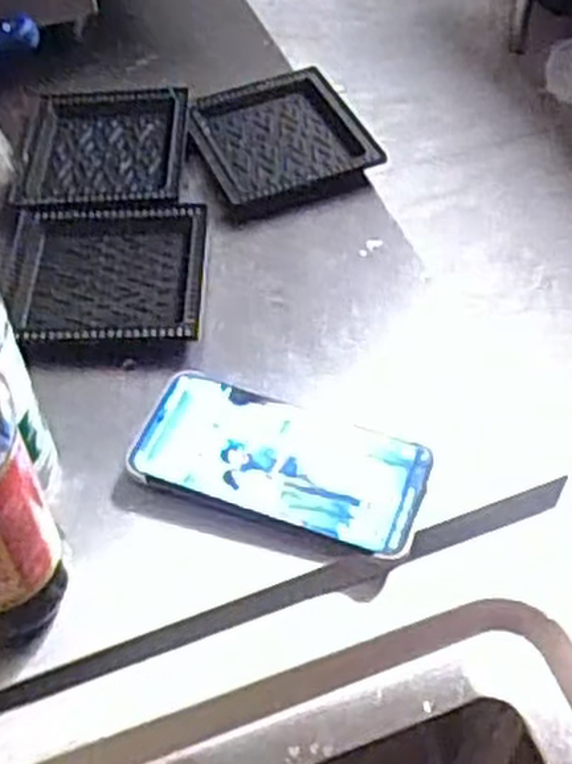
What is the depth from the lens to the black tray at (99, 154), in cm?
74.4
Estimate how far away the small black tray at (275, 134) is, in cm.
75.1
